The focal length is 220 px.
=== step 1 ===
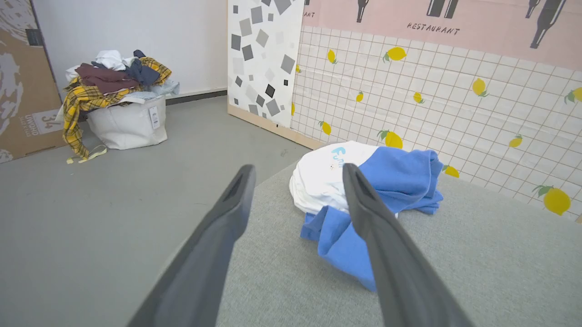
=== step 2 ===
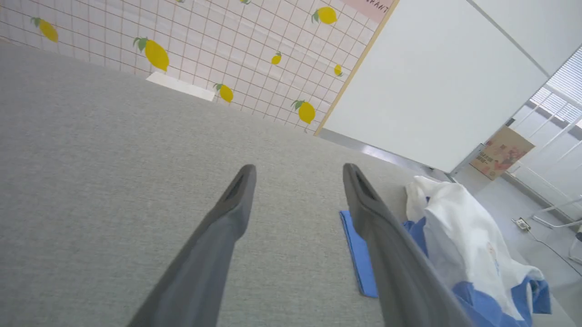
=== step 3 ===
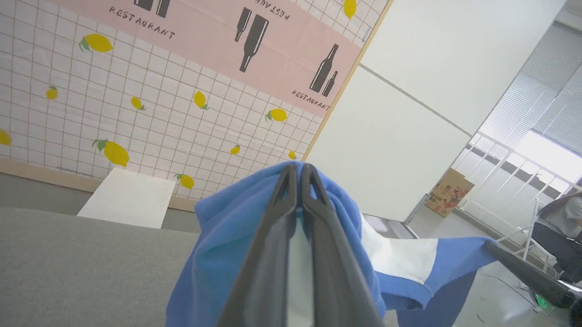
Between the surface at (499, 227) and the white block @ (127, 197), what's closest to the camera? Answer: The white block @ (127, 197).
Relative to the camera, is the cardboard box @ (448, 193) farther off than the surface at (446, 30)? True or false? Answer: True.
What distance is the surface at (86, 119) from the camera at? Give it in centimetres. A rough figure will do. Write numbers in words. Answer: Seventy-one centimetres.
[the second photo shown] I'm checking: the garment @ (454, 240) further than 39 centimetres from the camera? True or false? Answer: False.
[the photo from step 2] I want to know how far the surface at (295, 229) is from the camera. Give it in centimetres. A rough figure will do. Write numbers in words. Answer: Twenty-four centimetres.
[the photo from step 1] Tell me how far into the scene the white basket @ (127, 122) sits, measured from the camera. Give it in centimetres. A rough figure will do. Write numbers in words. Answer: One hundred five centimetres.
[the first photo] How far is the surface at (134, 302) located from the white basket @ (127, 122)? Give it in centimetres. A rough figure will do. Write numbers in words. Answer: Eighty-three centimetres.
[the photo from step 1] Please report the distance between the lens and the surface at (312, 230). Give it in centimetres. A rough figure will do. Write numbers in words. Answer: Twenty-eight centimetres.
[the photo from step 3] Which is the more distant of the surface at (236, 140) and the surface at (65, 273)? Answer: The surface at (236, 140).
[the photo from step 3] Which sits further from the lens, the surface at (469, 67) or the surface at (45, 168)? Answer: The surface at (469, 67).
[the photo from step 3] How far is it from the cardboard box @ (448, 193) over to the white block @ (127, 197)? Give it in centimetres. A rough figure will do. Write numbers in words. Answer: Three hundred sixteen centimetres.
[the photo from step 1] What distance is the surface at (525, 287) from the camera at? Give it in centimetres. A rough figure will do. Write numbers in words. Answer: Twenty-four centimetres.
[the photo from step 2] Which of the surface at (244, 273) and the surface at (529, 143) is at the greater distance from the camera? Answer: The surface at (529, 143).
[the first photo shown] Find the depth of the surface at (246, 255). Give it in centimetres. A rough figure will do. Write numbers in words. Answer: Twenty-seven centimetres.
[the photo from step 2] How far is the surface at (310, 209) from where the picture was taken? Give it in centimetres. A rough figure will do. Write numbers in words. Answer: Twenty-seven centimetres.
